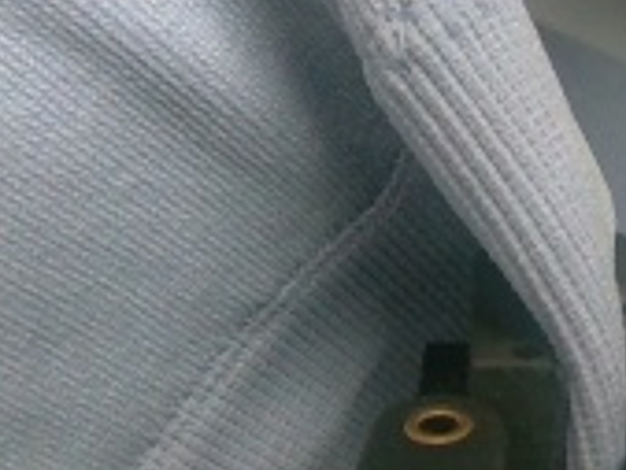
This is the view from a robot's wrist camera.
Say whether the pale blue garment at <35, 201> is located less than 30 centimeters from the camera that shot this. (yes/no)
Yes.

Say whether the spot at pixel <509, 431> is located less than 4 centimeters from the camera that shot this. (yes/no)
No.

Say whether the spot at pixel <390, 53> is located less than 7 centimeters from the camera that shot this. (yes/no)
No.

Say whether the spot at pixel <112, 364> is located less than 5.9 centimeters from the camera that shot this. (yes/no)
No.

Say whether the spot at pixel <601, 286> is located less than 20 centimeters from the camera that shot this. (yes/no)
Yes.

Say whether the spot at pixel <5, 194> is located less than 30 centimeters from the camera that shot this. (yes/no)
Yes.

